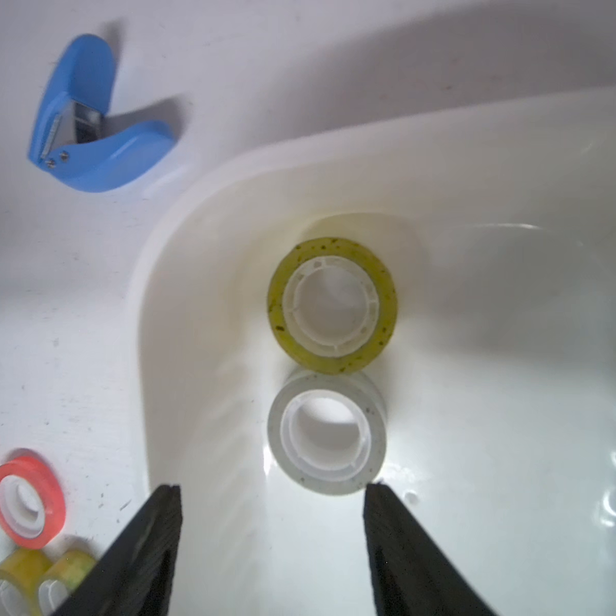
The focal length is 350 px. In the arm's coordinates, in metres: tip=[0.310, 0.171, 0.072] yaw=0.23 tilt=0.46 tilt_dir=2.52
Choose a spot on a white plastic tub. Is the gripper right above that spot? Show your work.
White plastic tub: at (560, 221)
Where the gripper would land: (311, 412)
Error right in the image ≈ 0.083 m
Error up in the image ≈ 0.074 m
Image right, in the arm's axes = (cos(yaw), sin(yaw)) = (cos(0.23), sin(0.23)) = (0.974, 0.228)
Image up, in the arm's axes = (-sin(yaw), cos(yaw)) = (-0.228, 0.974)
Move = error right · image right + error up · image up = 0.083 · (0.974, 0.228) + 0.074 · (-0.228, 0.974) = (0.064, 0.091) m
Target = tip + move = (0.310, 0.171) + (0.064, 0.091) = (0.374, 0.262) m
Distance to move = √(0.064² + 0.091²) = 0.111 m
Lined up (within 0.02 m)? 0.111 ≥ 0.02, so no
